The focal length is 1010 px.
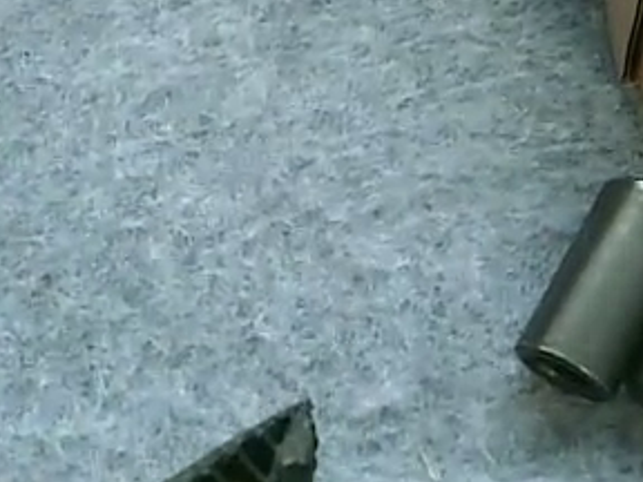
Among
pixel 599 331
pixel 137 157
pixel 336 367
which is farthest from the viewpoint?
pixel 137 157

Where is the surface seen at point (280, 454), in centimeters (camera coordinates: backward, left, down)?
(-11.9, 0.5, 2.5)

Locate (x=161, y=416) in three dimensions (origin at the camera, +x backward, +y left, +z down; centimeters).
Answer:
(-18.1, 2.8, 3.1)

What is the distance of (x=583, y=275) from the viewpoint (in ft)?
0.528

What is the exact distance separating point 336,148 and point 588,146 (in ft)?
0.156

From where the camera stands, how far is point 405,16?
20.2 centimetres

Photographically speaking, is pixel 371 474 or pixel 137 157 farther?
pixel 137 157

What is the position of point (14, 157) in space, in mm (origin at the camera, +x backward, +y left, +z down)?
(-206, 61, -17)

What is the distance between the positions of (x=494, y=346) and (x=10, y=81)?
11.4 cm

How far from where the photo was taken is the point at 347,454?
173 mm

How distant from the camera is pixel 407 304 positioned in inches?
7.09

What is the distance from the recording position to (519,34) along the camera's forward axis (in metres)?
0.195

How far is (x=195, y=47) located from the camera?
0.208m

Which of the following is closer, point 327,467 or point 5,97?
point 327,467

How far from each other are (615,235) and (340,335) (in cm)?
5.1

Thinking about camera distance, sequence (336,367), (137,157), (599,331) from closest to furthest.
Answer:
(599,331) → (336,367) → (137,157)

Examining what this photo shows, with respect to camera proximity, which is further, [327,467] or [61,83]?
[61,83]

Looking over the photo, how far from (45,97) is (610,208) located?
11.6 cm

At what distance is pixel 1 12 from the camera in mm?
220

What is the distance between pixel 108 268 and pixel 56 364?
20mm

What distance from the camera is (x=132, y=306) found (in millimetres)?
190

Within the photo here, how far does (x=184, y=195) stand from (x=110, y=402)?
1.64 inches

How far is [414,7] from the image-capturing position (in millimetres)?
202
